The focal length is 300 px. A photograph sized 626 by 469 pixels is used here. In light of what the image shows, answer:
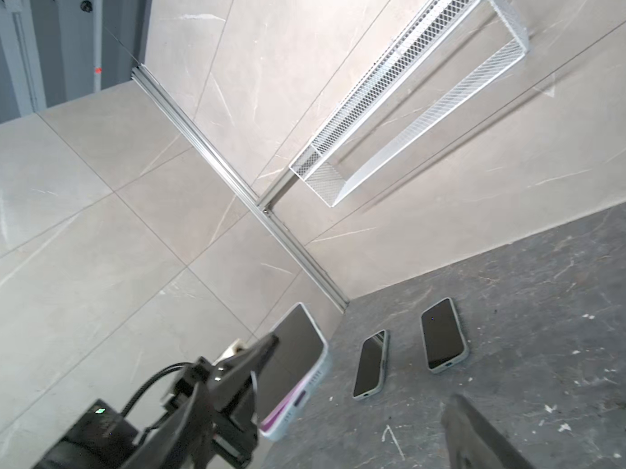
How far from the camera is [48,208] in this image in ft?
2.36

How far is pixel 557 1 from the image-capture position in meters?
0.40

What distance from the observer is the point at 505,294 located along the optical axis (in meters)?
0.51

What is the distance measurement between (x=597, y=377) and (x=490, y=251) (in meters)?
0.34

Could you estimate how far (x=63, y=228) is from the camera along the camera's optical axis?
28.41 inches

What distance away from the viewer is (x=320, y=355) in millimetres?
221

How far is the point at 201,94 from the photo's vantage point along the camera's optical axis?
87.2 centimetres

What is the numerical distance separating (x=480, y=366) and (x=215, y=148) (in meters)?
0.89

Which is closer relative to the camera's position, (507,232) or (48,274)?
(507,232)

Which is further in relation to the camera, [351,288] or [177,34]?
[351,288]

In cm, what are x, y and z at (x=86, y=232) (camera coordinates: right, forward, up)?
(-53.1, 74.4, 0.4)

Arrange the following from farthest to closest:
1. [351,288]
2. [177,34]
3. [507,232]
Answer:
1. [351,288]
2. [177,34]
3. [507,232]

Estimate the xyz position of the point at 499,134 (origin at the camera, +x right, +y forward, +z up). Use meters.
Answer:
(0.337, 0.529, 0.170)

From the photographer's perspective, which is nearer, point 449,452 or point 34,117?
point 449,452

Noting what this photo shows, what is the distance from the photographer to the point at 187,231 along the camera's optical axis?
2.860 feet

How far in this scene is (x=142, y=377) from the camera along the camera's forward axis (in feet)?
2.31

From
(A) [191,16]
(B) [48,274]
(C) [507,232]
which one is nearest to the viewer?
(C) [507,232]

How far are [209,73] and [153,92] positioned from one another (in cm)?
24.3

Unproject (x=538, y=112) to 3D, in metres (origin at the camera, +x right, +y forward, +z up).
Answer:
(0.372, 0.480, 0.188)

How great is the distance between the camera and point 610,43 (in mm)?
395

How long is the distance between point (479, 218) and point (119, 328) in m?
0.83

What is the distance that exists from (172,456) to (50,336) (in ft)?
2.56

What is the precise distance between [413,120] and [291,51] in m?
0.29
